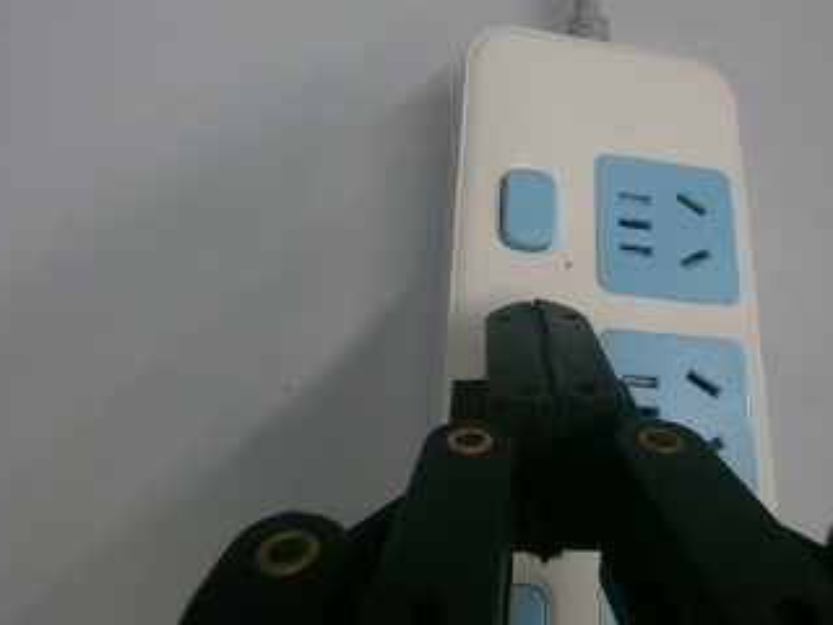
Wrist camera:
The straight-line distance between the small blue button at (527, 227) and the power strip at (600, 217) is 1.8cm.
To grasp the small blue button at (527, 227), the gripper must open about 1.2cm.
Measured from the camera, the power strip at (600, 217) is 13.0cm away.
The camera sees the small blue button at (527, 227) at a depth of 12.4cm.
